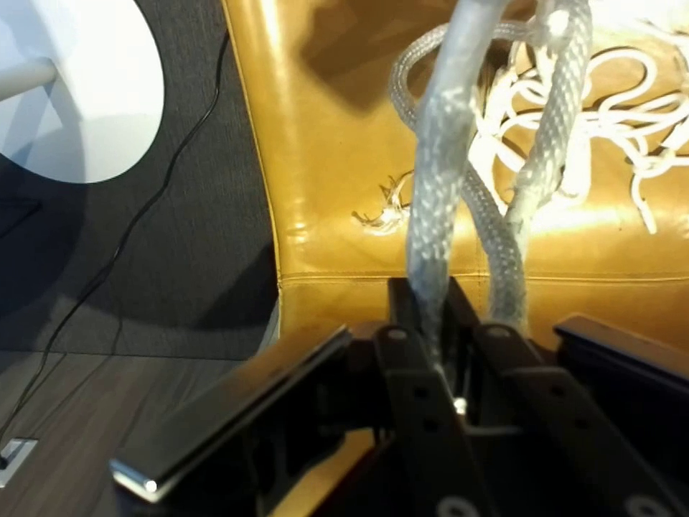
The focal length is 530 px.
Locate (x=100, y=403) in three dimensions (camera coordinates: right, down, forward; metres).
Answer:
(-0.730, 0.436, 1.562)

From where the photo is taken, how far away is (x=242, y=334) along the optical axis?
5.325 ft

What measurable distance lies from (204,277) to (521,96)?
1242 millimetres

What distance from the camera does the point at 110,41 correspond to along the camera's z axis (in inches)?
48.03

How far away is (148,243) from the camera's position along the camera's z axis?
1.516 meters

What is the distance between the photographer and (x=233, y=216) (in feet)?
4.684

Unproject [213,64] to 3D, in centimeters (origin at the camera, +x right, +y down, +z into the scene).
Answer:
(-30.9, -45.7, 123.2)

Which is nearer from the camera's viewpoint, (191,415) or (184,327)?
(191,415)

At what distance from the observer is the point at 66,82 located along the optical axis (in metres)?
1.287

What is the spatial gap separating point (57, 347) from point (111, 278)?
1.311 feet

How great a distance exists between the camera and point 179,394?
157.2 cm

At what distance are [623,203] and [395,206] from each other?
0.688 feet

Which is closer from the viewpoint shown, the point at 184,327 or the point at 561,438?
the point at 561,438

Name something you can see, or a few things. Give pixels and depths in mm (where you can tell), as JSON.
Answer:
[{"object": "rope", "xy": [438, 194]}, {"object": "tan chair", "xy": [629, 254], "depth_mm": 509}]

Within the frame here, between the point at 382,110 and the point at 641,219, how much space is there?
260 mm

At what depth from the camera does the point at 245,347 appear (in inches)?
64.67

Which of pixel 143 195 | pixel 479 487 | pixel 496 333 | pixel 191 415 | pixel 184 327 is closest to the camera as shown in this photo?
pixel 479 487

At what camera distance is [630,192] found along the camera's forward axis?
1.594ft
